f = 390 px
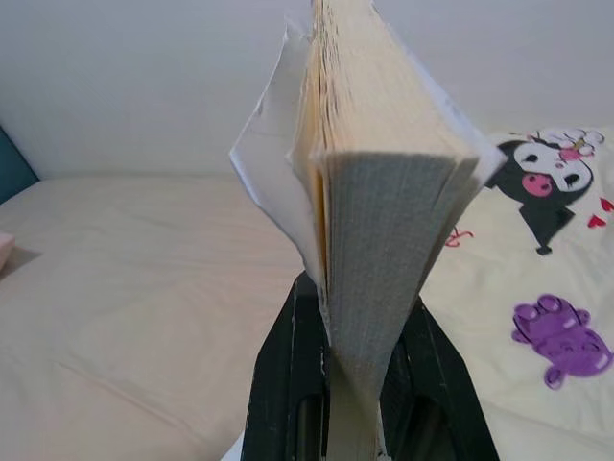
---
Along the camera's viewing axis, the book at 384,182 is 60 mm out.
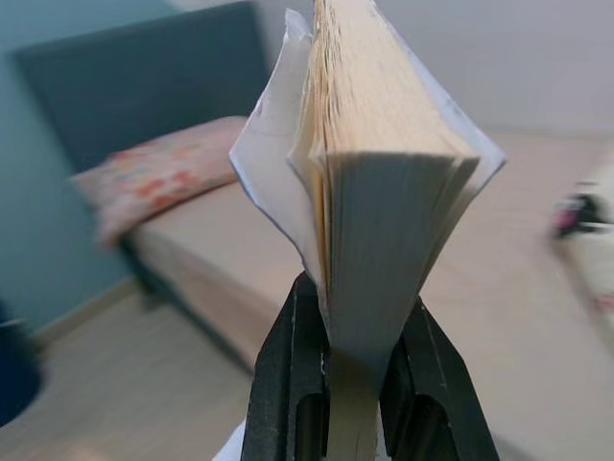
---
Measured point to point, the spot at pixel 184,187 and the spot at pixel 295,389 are 1076 mm apart.
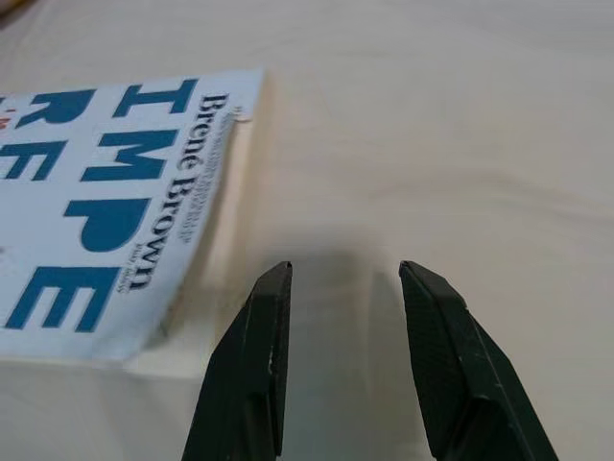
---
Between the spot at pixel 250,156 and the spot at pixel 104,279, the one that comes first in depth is the spot at pixel 104,279.
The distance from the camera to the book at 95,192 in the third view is 156 mm.
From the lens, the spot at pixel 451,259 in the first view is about 534 mm away.
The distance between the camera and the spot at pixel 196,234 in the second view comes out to 945 mm.
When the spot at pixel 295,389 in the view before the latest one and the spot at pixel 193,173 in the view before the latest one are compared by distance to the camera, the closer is the spot at pixel 295,389 in the view before the latest one.
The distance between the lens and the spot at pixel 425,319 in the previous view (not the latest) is 76 mm.
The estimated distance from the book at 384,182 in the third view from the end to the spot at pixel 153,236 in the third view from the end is 875 mm.
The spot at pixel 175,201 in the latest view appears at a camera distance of 147 mm.
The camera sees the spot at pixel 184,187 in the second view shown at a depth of 1076 mm.
